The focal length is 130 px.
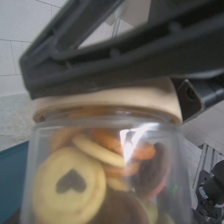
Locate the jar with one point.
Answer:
[106,174]

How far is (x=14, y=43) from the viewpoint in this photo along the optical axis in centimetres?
46.4

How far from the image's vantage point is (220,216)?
348 millimetres

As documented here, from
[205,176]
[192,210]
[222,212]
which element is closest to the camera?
[192,210]

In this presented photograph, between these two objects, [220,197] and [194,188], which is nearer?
[220,197]

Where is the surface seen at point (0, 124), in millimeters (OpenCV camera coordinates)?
(-356, 38, 379)

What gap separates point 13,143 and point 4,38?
357 millimetres

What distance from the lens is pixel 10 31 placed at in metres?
0.440

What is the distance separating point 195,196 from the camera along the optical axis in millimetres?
375

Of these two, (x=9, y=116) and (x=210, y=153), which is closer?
(x=9, y=116)

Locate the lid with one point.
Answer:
[140,93]

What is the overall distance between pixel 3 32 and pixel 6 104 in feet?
0.781

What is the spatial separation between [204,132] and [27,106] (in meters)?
0.826

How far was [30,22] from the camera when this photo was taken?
0.473m

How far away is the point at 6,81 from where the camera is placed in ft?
1.622

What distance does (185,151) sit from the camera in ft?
1.854

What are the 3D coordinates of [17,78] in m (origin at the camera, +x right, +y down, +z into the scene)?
(-0.406, -0.135, 0.519)

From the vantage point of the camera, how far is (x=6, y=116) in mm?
410

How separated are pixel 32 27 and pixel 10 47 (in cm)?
10.9
